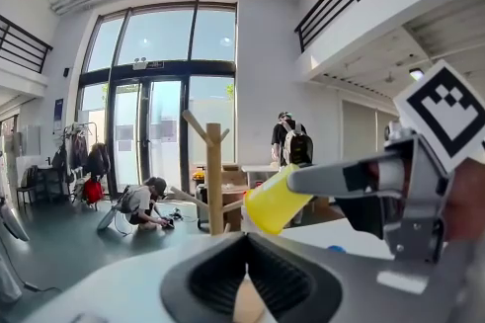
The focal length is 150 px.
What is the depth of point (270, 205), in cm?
18.1
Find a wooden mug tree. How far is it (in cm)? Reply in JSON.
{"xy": [213, 136], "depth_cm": 19.8}
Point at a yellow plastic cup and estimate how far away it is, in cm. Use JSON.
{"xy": [273, 205], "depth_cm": 18.1}
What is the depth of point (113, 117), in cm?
228.5
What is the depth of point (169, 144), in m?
2.575
